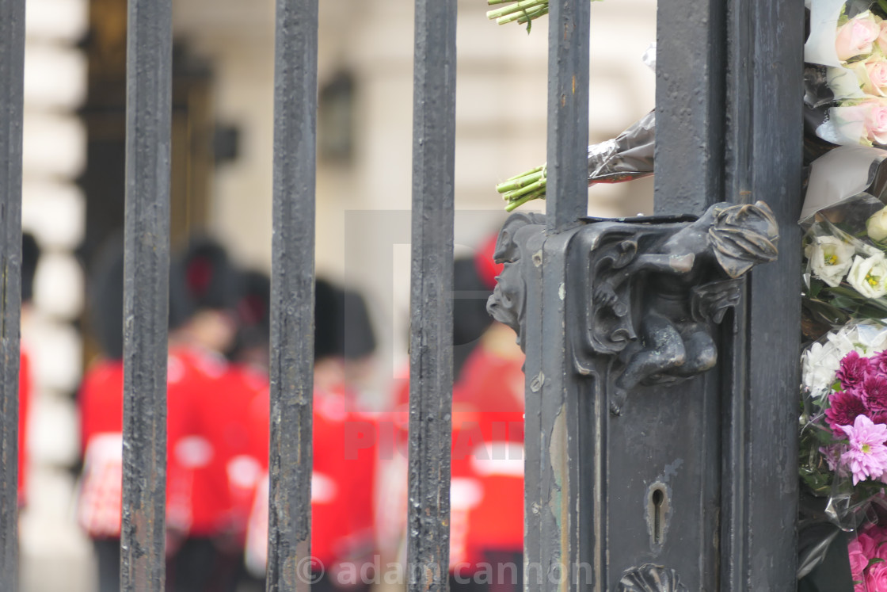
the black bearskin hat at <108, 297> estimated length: 17 in
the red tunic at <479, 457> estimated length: 27 in
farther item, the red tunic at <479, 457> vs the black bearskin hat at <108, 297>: the black bearskin hat
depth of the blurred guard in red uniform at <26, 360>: 178 in
